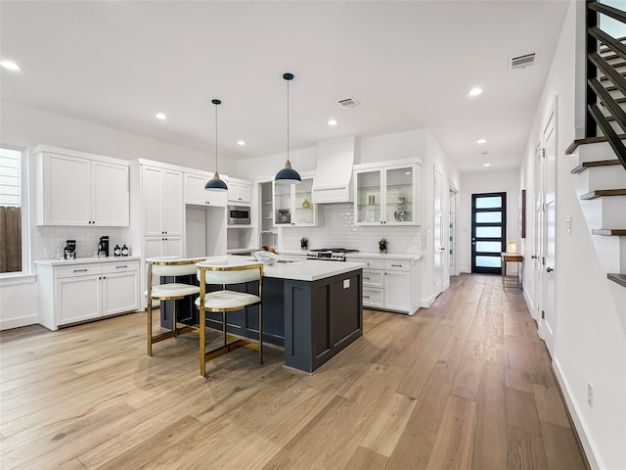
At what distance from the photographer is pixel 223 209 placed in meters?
6.30

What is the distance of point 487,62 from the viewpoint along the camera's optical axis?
10.1 feet

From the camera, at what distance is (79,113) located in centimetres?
439

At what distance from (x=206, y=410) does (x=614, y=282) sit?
2434 mm

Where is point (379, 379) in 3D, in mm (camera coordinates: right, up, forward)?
(560, -1224, 2666)

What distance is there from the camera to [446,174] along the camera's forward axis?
6742mm

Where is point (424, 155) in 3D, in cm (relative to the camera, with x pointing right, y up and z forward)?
(179, 128, 505)

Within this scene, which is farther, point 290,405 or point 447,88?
point 447,88

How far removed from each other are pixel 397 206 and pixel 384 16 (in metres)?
3.06

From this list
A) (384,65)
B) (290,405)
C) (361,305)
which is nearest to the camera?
(290,405)

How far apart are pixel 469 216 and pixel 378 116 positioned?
19.7 ft

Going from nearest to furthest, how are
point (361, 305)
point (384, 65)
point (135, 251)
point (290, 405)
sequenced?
point (290, 405)
point (384, 65)
point (361, 305)
point (135, 251)

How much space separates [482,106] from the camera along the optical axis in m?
4.12

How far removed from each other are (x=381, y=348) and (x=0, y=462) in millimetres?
2957

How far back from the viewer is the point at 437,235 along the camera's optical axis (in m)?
5.90

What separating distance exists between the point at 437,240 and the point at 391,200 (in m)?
1.45

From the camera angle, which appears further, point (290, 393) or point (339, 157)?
point (339, 157)

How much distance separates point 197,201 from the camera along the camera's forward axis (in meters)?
5.77

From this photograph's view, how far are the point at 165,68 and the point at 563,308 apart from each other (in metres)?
4.23

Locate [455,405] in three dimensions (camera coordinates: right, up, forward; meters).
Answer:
(1.03, -1.23, 2.27)

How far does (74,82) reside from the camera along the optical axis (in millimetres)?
3498

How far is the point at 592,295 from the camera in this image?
181 centimetres
